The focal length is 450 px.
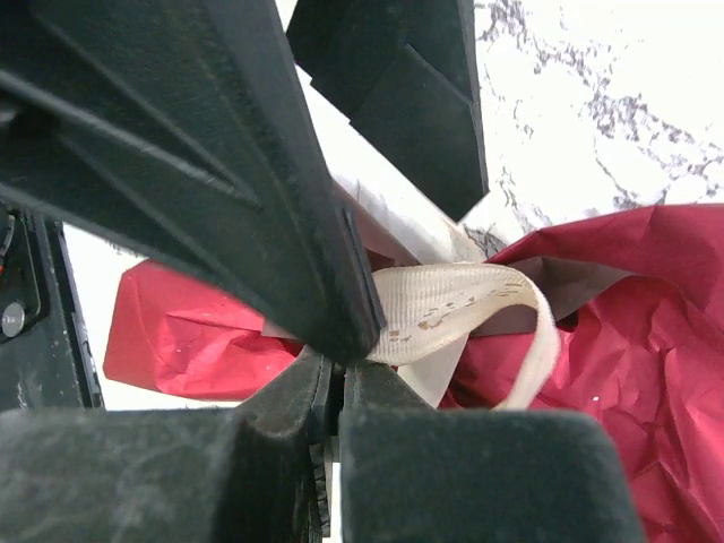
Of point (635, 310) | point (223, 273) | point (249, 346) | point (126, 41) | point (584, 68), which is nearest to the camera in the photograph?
point (126, 41)

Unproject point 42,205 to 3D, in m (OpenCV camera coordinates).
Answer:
(-0.054, -0.012, 0.073)

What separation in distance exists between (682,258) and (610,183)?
74 mm

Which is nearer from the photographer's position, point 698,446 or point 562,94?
point 698,446

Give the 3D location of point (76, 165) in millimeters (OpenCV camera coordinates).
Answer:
(-51, -19, 77)

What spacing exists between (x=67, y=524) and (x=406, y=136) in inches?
4.55

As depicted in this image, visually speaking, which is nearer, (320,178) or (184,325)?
(320,178)

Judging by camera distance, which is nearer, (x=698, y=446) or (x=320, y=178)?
(x=320, y=178)

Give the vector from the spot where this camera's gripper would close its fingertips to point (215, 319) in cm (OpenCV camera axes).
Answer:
(-6.6, 0.2, 6.3)

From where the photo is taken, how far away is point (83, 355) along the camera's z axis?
36.2 cm

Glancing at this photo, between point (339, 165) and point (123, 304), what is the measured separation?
0.499 feet

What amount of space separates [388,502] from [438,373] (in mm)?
153

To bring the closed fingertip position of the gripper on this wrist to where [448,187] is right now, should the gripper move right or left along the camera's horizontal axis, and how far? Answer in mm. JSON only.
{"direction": "right", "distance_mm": 30}

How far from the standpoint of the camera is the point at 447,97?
0.114 metres

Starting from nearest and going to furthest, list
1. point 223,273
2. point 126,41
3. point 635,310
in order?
1. point 126,41
2. point 223,273
3. point 635,310

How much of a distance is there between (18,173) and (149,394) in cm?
28.9

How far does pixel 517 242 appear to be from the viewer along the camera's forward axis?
0.673 feet

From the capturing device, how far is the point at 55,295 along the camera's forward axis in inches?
14.99

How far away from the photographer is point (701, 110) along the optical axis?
8.39 inches

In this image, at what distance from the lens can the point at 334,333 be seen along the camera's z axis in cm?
8.2

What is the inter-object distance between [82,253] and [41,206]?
0.357 metres

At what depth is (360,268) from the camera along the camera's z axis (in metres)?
0.077

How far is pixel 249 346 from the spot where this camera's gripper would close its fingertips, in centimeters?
8.5

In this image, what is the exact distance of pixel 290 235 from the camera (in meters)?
0.069

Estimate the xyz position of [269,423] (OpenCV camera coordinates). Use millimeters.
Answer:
(-15, 23, 68)

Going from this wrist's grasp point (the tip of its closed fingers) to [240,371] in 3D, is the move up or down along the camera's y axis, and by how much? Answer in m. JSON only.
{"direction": "down", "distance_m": 0.028}

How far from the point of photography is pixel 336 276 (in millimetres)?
72
